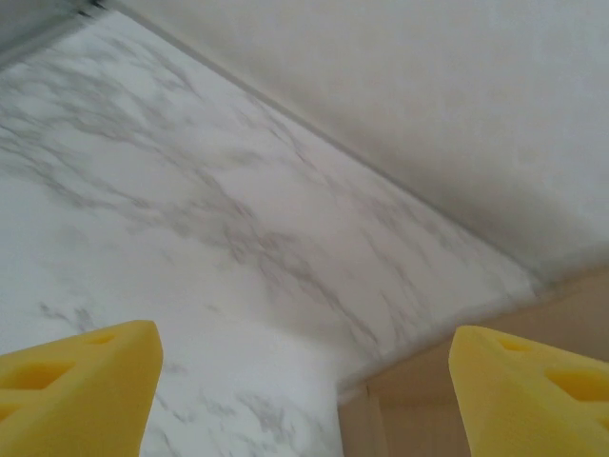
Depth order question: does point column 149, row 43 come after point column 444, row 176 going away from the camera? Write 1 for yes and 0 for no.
0
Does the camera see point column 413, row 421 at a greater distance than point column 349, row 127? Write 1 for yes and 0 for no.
0
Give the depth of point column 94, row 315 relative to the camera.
Maybe 24.3 cm.
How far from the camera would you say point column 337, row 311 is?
Its depth is about 34.5 cm.
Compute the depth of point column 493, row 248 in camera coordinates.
Approximately 55.5 cm.
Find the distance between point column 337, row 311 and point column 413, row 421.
It comes to 10.7 cm.
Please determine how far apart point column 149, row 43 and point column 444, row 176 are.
I'd say 41.6 cm.
